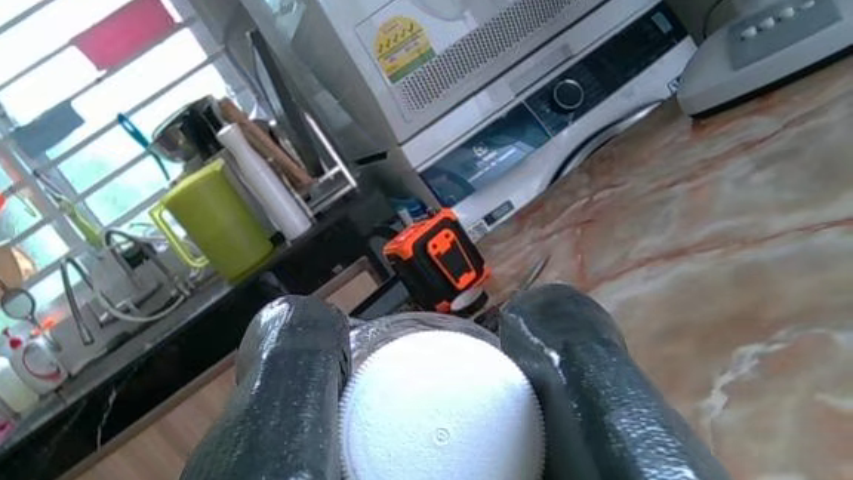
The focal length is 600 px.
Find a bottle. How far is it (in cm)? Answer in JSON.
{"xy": [258, 178], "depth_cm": 104.4}
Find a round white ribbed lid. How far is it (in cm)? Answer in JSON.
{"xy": [440, 412], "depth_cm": 8.0}
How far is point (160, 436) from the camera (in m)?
1.04
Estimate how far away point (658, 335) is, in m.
0.39
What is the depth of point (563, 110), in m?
0.99
